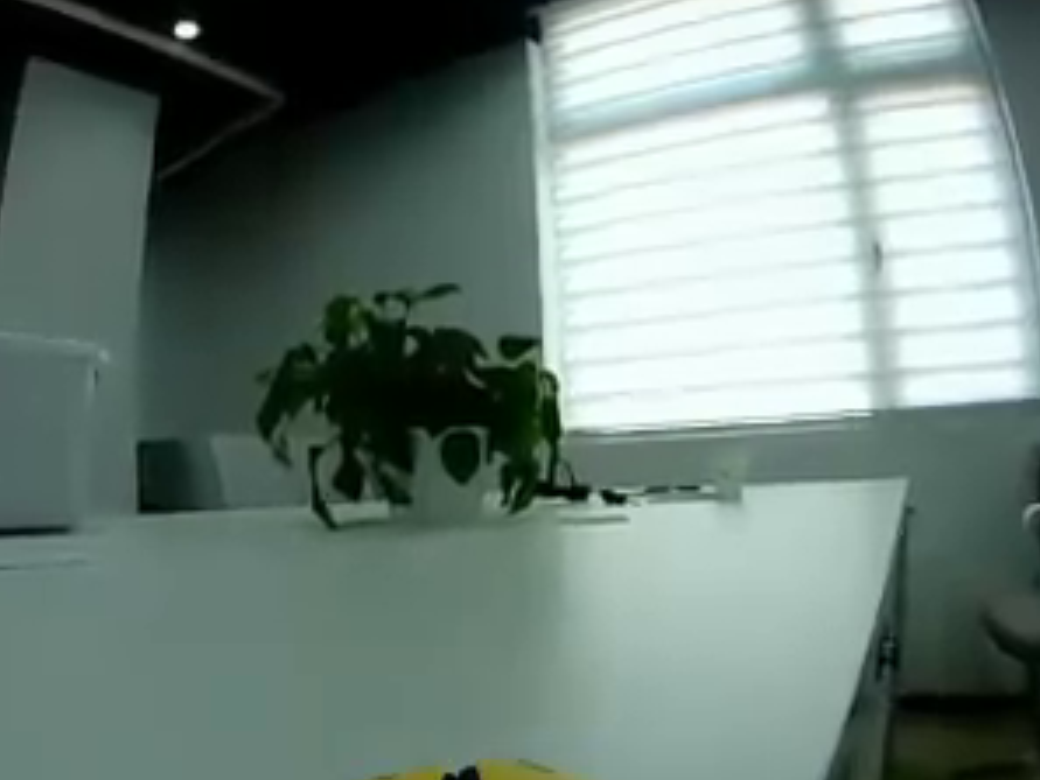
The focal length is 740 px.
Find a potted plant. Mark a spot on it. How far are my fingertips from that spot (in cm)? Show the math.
Where the fingertips would meet: at (445, 694), depth ≈ 12.4 cm
Potted plant: at (421, 410), depth ≈ 97.0 cm
Forward = object depth − fingertip depth = 97.0 − 12.4 = 84.6 cm
Right of the fingertips ≈ -4.7 cm
Down from the fingertips ≈ -5.1 cm
Total distance = √(forward² + right² + down²) = √(84.6² + (-4.7)² + (-5.1)²) = 84.9 cm
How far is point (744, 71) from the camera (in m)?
2.474
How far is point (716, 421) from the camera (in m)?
2.501
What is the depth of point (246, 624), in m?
0.368
